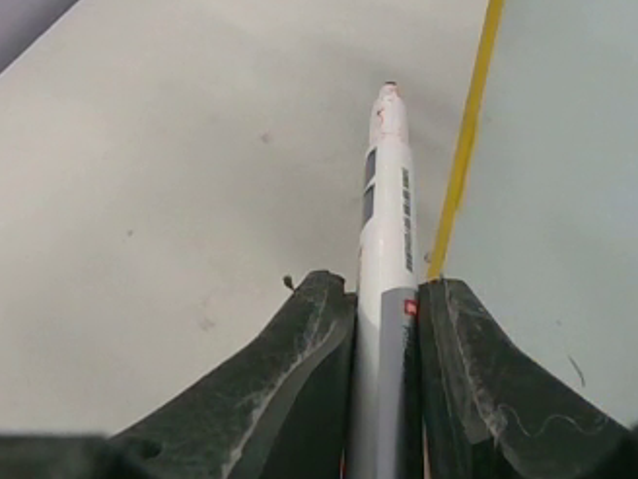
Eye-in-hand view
Give me the direct distance from the spot at (279, 174) to the spot at (41, 207). [millimetres] Digits only. 162
Which one is farther, camera-wise: the spot at (349, 318) or the spot at (41, 207)? spot at (41, 207)
Report the depth value at the spot at (253, 372). [millimetres] Digits only. 98
Work out whether the spot at (61, 170) or the spot at (456, 211) is the more distant one. spot at (61, 170)
Out of the spot at (561, 73) and the spot at (279, 174), which one is the farther away? spot at (279, 174)
What is the direct line distance between the spot at (561, 73) and the spot at (456, 211)? [millimetres] Digits only. 83
what is distance between the spot at (61, 170) and the spot at (349, 318)
[millimetres] Digits only. 474
